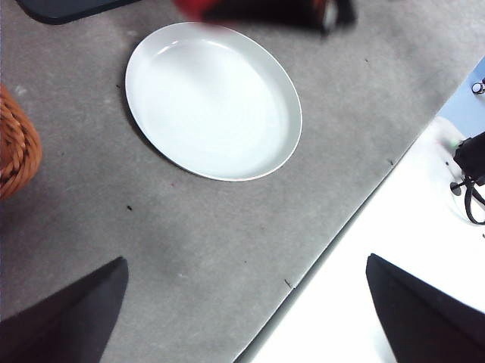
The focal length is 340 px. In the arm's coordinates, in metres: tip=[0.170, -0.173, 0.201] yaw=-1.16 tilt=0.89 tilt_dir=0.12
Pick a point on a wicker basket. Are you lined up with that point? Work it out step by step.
Wicker basket: at (20, 149)
Where the gripper would land if it went straight down: (175, 319)
Gap right in the picture ≈ -0.117 m
Gap up in the picture ≈ 0.090 m
Picture right, in the arm's axes = (cos(yaw), sin(yaw)) = (cos(-1.16), sin(-1.16)) = (0.399, -0.917)
Picture up, in the arm's axes = (-sin(yaw), cos(yaw)) = (0.917, 0.399)
Move = gap right * picture right + gap up * picture up = -0.117 * (0.399, -0.917) + 0.090 * (0.917, 0.399) = (0.036, 0.143) m
Target = tip + move = (0.170, -0.173) + (0.036, 0.143) = (0.206, -0.030) m
Distance to move = sqrt(0.036^2 + 0.143^2) = 0.147 m
Lined up (within 0.02 m)? 0.147 >= 0.02, so no
